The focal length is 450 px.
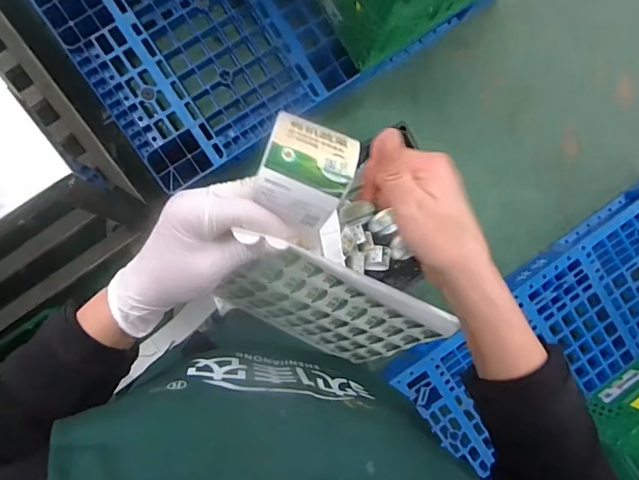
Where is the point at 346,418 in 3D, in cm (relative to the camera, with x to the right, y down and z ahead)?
(1.8, 11.8, 28.2)

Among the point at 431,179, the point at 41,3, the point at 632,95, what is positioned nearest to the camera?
the point at 431,179

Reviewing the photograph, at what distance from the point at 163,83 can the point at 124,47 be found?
12.5 centimetres

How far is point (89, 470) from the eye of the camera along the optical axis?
0.724ft

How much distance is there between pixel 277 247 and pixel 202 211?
0.05m

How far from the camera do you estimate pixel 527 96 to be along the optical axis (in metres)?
1.50

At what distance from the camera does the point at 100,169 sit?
1149 millimetres

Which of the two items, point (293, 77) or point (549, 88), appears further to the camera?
point (549, 88)

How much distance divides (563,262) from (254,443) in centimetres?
135.3

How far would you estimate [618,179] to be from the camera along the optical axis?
66.36 inches

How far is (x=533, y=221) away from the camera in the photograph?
1594mm

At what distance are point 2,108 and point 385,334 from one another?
1.634ft

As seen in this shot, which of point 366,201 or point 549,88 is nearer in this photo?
point 366,201

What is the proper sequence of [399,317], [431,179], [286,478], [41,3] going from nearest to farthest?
[286,478] < [431,179] < [399,317] < [41,3]

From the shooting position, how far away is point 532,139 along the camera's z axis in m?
1.53

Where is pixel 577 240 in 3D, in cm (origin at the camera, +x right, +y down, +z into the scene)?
(82.1, 0.9, 142.7)

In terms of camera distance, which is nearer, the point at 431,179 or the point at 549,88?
the point at 431,179

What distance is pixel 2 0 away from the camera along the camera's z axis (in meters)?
1.31

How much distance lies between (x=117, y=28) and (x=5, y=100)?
0.78 metres

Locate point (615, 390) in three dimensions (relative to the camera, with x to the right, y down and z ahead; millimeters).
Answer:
(894, 456, 1295)

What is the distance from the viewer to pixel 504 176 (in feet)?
5.16

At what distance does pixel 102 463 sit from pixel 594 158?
1939 millimetres

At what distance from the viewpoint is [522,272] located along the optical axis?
1374mm
